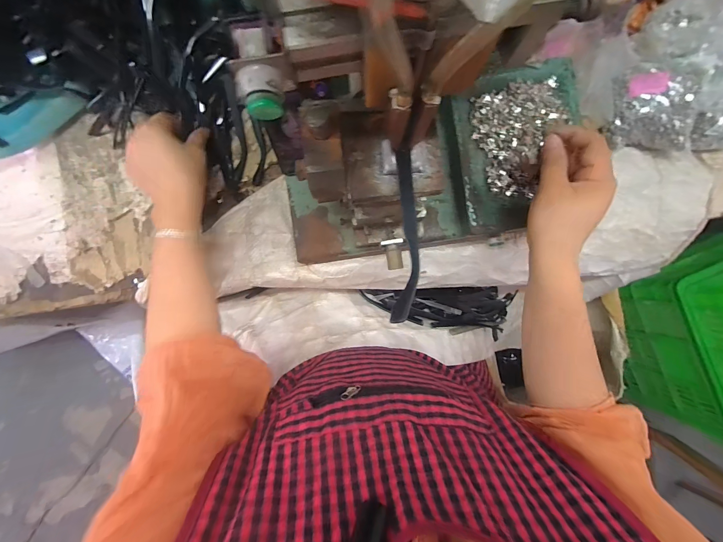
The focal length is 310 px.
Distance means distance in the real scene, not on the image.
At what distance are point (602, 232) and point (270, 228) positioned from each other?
20.11 inches

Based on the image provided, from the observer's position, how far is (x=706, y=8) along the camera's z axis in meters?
0.460

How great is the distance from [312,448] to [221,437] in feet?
0.293

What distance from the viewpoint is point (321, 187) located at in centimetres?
26.1

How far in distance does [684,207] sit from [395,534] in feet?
2.153

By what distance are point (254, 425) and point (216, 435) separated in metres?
0.040

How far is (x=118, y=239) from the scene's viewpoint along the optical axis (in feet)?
1.514

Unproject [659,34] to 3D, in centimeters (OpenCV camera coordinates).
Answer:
(44.1, -35.0, 46.1)

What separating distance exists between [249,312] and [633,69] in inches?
28.67

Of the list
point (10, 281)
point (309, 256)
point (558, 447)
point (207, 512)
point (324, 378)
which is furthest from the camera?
point (10, 281)

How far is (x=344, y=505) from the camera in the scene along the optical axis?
0.227m

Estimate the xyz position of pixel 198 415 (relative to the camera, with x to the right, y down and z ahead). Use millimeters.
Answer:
(-141, 124, 269)

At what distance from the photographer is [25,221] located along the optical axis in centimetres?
46.6

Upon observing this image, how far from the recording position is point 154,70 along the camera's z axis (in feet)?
1.369

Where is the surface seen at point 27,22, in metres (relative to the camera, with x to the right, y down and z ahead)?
(-0.401, -0.299, 0.374)

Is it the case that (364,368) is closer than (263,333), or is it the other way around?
(364,368)

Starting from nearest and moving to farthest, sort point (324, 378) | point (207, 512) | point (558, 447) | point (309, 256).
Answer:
point (207, 512), point (558, 447), point (324, 378), point (309, 256)

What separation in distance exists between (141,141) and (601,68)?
625 millimetres

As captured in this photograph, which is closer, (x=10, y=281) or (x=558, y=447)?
(x=558, y=447)

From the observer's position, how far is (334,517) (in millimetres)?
218

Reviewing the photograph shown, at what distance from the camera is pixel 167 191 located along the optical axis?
1.211 feet

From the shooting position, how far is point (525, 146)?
0.397 m

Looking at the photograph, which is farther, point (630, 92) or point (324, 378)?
point (630, 92)
